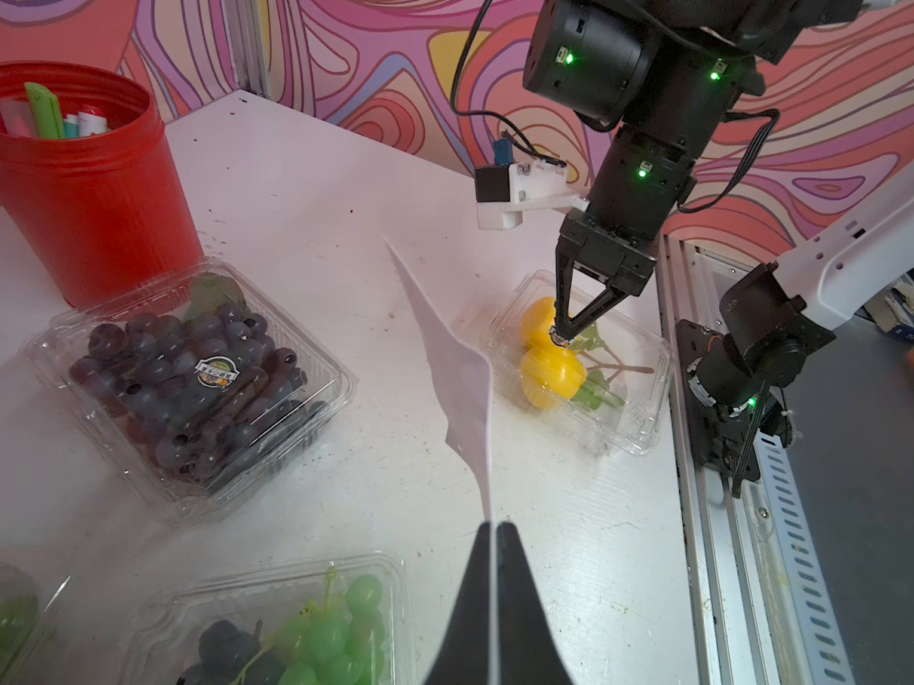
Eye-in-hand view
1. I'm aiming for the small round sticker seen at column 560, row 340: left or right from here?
right
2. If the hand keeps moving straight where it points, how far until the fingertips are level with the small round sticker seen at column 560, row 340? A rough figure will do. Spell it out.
two hundred sixty-two millimetres
